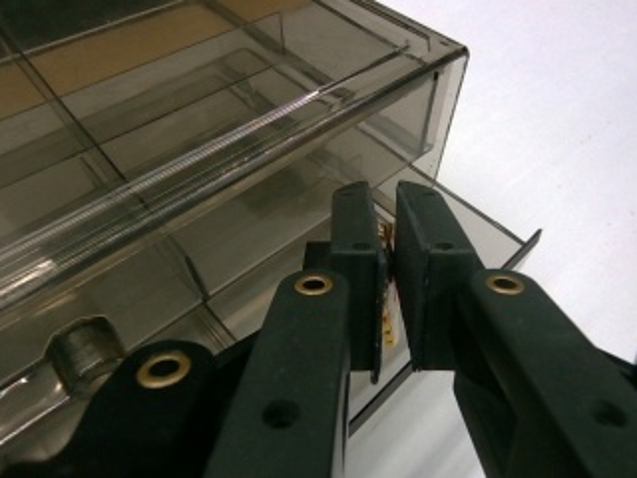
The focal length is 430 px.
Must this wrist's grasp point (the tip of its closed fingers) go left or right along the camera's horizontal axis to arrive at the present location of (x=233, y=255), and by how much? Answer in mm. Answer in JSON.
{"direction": "left", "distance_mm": 37}

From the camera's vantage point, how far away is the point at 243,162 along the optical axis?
0.272 ft

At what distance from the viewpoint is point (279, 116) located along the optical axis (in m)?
0.090

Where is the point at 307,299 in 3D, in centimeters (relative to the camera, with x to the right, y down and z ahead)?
(-0.2, 1.0, 7.4)

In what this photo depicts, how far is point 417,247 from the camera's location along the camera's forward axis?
86 millimetres

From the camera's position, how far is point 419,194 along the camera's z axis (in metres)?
0.105

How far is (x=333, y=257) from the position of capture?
85 mm

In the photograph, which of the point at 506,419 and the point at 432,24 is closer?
the point at 506,419

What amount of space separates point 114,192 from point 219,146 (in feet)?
0.067

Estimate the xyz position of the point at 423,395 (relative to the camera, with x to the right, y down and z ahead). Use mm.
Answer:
(39, 59, 159)

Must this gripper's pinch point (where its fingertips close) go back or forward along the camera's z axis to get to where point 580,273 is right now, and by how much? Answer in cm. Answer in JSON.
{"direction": "forward", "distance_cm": 7.6}

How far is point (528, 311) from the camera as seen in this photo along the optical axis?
6.8cm

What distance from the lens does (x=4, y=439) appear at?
0.074m

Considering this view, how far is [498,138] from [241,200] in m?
0.205

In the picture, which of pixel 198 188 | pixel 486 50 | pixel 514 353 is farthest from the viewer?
pixel 486 50

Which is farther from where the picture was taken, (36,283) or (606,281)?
(606,281)

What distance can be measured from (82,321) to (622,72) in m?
0.348

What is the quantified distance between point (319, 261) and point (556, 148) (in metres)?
0.206

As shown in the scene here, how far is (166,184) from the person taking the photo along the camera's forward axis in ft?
0.259

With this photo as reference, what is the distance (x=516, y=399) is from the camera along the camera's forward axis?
58 mm

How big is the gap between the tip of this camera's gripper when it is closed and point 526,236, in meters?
0.123

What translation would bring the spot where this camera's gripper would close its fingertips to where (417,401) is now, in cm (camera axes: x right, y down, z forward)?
(1.8, 5.8, 4.7)

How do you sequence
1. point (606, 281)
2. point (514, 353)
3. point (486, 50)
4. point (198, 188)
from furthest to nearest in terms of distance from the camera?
point (486, 50) → point (606, 281) → point (198, 188) → point (514, 353)

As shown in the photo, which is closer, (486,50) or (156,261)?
(156,261)

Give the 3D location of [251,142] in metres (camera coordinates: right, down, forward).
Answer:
(-0.013, -0.019, 0.086)

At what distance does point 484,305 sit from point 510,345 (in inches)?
0.41

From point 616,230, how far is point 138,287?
21.5 cm
